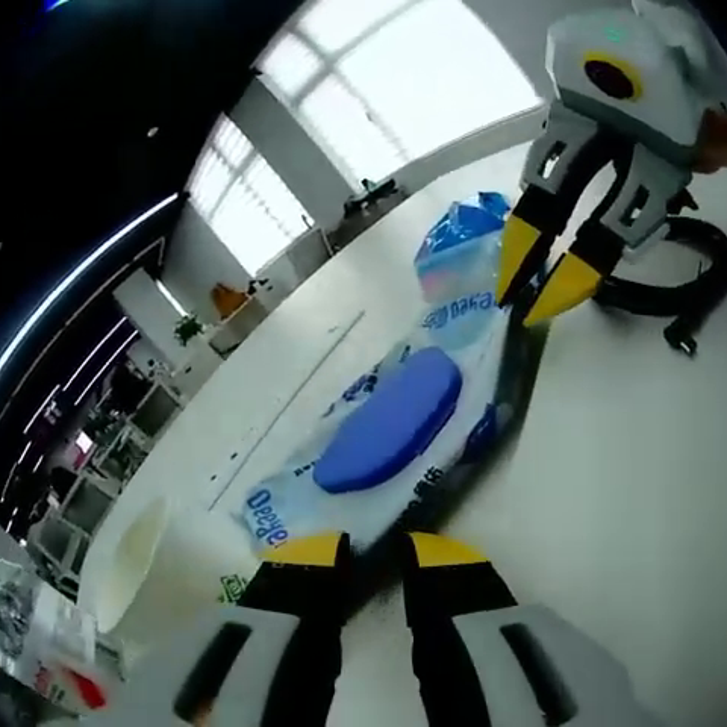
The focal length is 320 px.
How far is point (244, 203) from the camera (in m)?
3.217
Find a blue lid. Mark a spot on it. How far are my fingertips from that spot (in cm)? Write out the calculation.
Where the fingertips would meet: at (376, 509), depth ≈ 12.4 cm
Blue lid: at (386, 432), depth ≈ 16.4 cm
Ahead = object depth − fingertip depth = 16.4 − 12.4 = 4.0 cm
Right of the fingertips ≈ 0.5 cm
Down from the fingertips ≈ -2.7 cm
Straight-line distance = √(ahead² + right² + down²) = √(4.0² + 0.5² + (-2.7)²) = 4.9 cm
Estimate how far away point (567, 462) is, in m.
0.114
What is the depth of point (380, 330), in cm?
32.2
